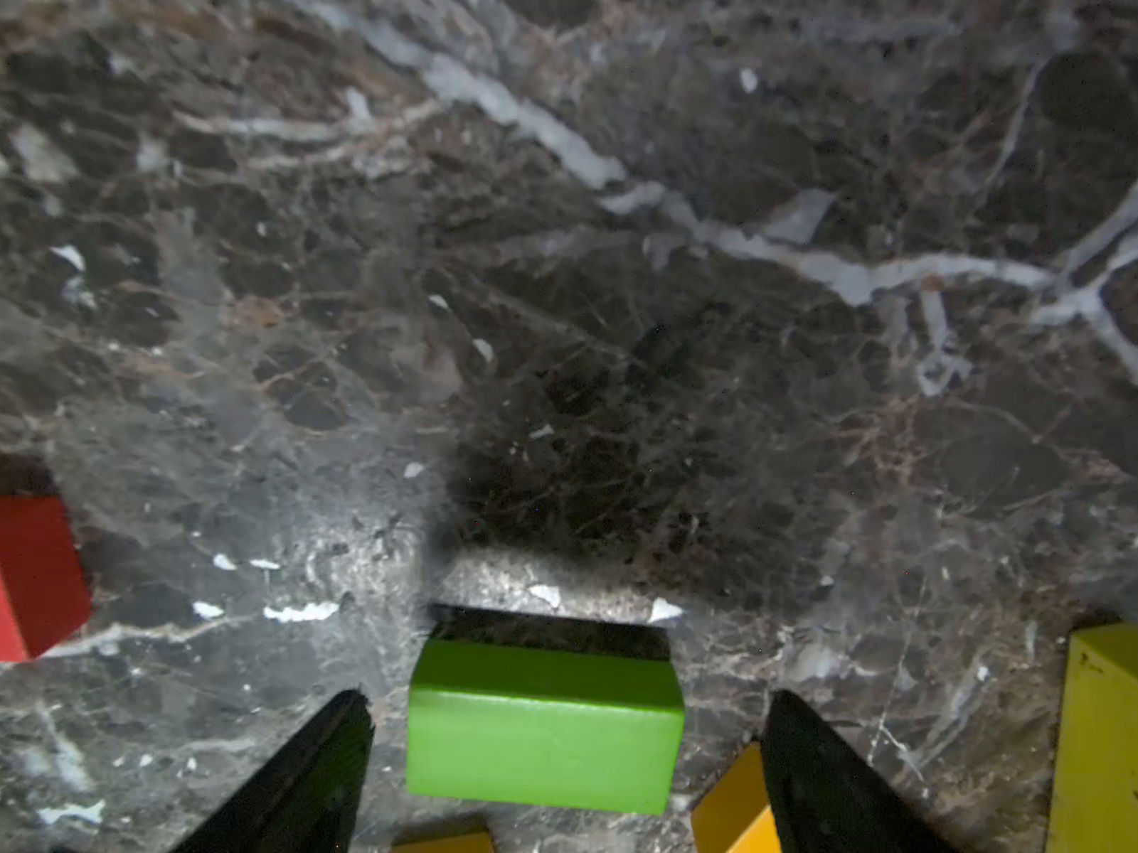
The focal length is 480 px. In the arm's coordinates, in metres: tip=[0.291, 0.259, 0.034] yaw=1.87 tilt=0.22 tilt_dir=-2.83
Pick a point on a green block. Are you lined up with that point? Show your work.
Green block: pixel (544, 727)
Going straight down, the gripper lands at: (564, 652)
Error right in the picture: about -0.004 m
Error up in the picture: about -0.012 m
Picture right, in the arm's axes = (cos(yaw), sin(yaw)) = (cos(1.87), sin(1.87)) = (-0.295, 0.956)
Picture up, in the arm's axes = (-sin(yaw), cos(yaw)) = (-0.956, -0.295)
Move = error right * picture right + error up * picture up = -0.004 * (-0.295, 0.956) + (-0.012) * (-0.956, -0.295) = (0.013, 0.000) m
Goal = tip + move = (0.291, 0.259) + (0.013, 0.000) = (0.304, 0.259) m
Distance to move = sqrt(0.013^2 + 0.000^2) = 0.013 m
Lined up (within 0.02 m)? 0.013 < 0.02, so yes
